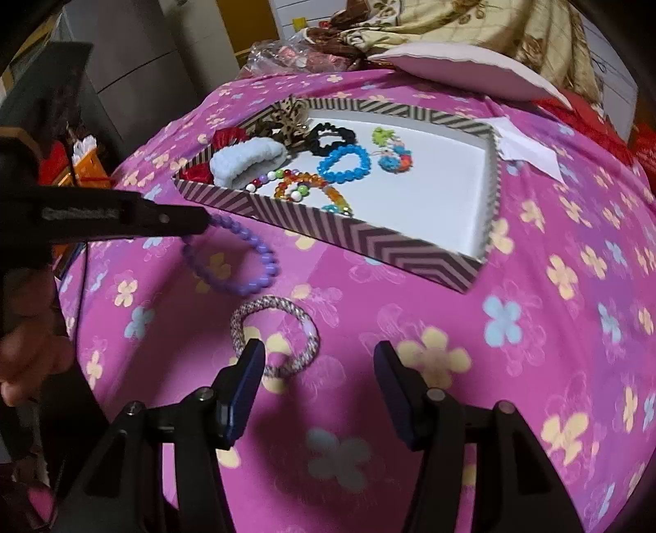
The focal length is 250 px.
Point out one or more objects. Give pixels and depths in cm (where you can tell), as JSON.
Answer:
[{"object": "pink-and-white woven bracelet", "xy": [275, 334]}, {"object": "pink flowered cloth", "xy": [533, 349]}, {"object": "pale cushion", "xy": [463, 68]}, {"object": "tray", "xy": [361, 240], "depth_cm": 16.5}, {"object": "grey cabinet", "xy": [135, 74]}, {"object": "white paper", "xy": [529, 150]}]

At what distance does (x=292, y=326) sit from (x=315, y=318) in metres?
0.017

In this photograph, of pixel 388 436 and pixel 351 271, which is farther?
pixel 351 271

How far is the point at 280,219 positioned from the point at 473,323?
0.165 m

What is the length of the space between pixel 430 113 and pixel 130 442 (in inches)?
14.88

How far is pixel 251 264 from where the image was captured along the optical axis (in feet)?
0.659

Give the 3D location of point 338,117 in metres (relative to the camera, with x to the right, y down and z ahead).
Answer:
(0.032, -0.244, 0.318)

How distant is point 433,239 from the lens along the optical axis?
0.178 metres

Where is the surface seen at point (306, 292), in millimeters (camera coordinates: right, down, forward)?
(-7, 8, 177)

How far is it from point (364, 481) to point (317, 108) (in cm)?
43.5

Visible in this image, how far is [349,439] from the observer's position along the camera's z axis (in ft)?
0.392

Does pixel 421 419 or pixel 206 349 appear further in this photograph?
pixel 206 349

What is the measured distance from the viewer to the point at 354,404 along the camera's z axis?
0.130 meters

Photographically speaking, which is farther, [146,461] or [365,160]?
[365,160]

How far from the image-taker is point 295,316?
16.4cm

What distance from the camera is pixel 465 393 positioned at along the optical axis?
118 mm

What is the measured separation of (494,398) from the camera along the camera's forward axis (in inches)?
4.35

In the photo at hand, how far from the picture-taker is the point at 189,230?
0.143 m
